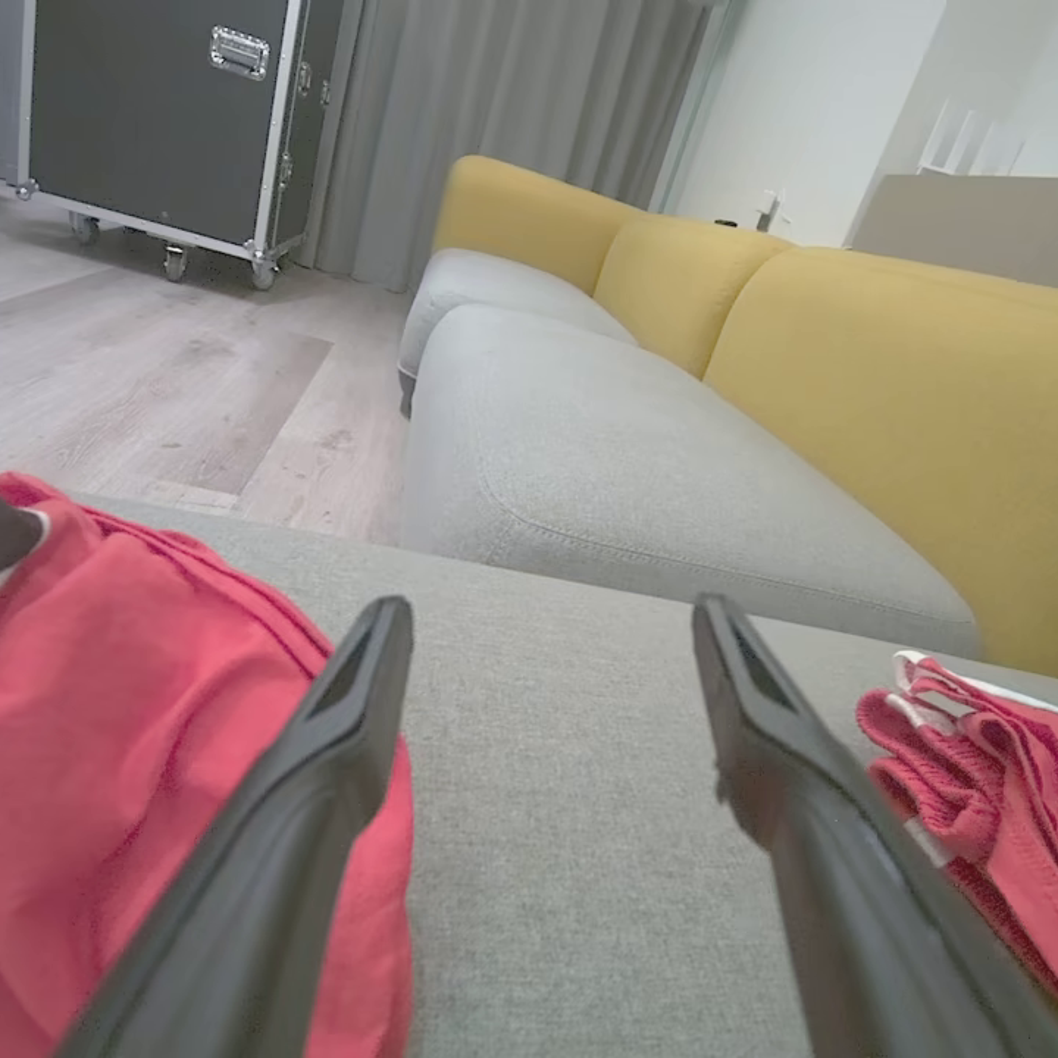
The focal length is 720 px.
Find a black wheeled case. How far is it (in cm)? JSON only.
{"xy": [165, 118], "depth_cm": 205.0}
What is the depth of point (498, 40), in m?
2.996
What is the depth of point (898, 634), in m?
0.678
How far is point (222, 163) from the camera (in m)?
2.128
